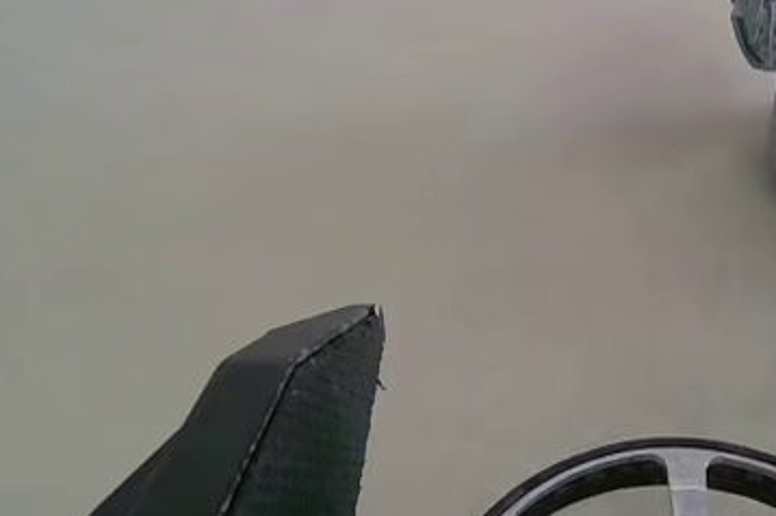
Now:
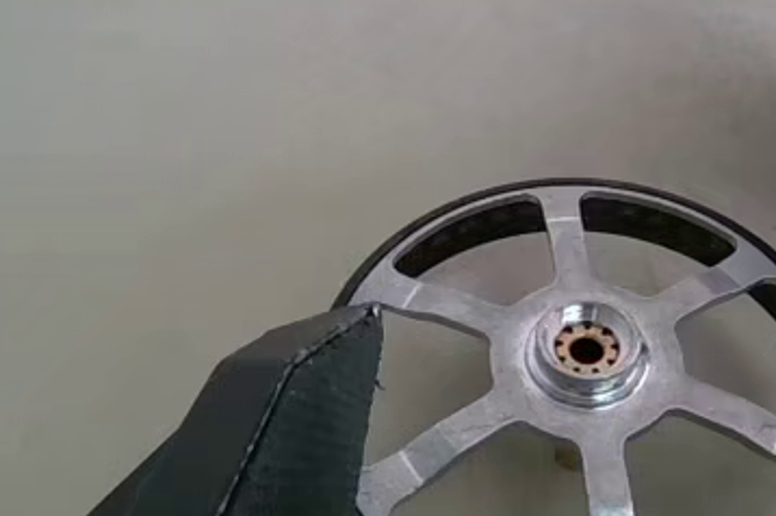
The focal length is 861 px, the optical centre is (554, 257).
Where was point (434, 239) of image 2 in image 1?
[554, 498]
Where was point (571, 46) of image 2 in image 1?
[709, 271]
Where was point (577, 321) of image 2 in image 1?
out of view
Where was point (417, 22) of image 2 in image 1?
[560, 234]
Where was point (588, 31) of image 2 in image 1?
[728, 256]
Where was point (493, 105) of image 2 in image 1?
[626, 327]
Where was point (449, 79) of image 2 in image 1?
[586, 296]
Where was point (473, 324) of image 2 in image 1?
out of view
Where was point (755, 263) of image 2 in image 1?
out of view
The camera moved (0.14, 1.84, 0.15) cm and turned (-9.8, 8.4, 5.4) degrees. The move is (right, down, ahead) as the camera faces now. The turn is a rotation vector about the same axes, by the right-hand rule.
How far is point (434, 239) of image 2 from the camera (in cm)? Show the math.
Same point in image 1: (554, 498)
Lens distortion: small
Corrected for the turn = (554, 498) rotated by (9.8, -8.4, -5.4) degrees = (444, 351)
Shift in y = 351 - 239 = 112 px
Pixels from centre = 351 - 257 = 94 px
Depth = (focal length * move down - pixels from centre * move ahead) / shift = (861 * 1.84 - 94 * 0.15) / 112 = (1584.24 - 14.1) / 112 = 1570.14 / 112 = 14.0 cm
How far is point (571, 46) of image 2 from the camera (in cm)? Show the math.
Same point in image 1: (709, 271)
Lens distortion: small
Corrected for the turn = (709, 271) rotated by (9.8, -8.4, -5.4) degrees = (576, 115)
Shift in y = 115 - 46 = 69 px
Pixels from centre = 115 - 257 = -142 px
Depth = (focal length * move down - pixels from centre * move ahead) / shift = (861 * 1.84 - (-142) * 0.15) / 69 = (1584.24 - (-21.3)) / 69 = 1605.54 / 69 = 23.3 cm
